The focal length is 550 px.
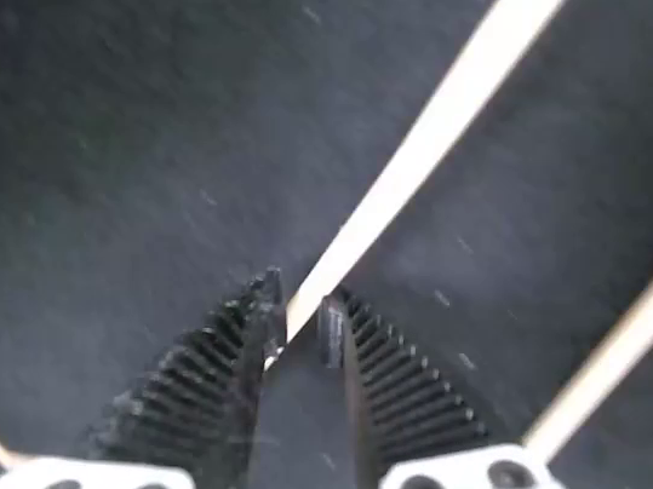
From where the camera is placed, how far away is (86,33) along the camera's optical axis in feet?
0.361

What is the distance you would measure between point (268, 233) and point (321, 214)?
1.4 centimetres

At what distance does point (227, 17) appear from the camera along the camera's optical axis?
0.108 metres

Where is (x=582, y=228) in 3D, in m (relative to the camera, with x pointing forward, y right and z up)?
(0.127, 0.059, 0.004)

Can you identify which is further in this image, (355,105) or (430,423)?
(355,105)

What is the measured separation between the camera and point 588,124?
116 millimetres

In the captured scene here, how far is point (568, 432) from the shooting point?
15.4cm

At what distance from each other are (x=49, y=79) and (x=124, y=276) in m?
0.048

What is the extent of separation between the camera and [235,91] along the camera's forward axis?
4.51 inches

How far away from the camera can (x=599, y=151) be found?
11.9 centimetres

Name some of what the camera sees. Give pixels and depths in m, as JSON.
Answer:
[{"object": "wooden chopstick", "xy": [435, 137], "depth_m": 0.118}]

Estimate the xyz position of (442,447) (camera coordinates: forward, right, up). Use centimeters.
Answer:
(8.8, 1.8, -3.2)

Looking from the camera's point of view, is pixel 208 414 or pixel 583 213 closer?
pixel 208 414

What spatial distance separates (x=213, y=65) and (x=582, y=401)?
12.7 centimetres

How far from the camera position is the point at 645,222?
12.6 cm

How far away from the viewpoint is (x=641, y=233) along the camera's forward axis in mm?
128

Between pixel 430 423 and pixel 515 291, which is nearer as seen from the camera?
pixel 430 423
